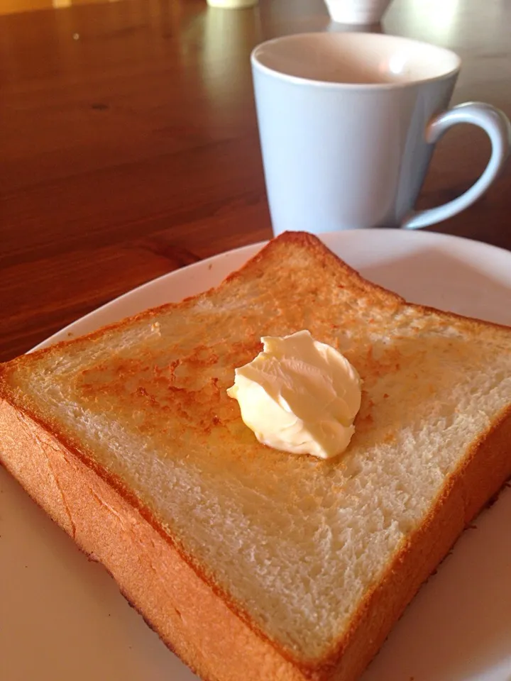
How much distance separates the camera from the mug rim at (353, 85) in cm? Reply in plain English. From the viewpoint of this photo, the mug rim at (353, 85) is 39.0 cm away.
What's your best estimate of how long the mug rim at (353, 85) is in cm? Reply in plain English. The actual length of the mug rim at (353, 85) is close to 8.8 cm.
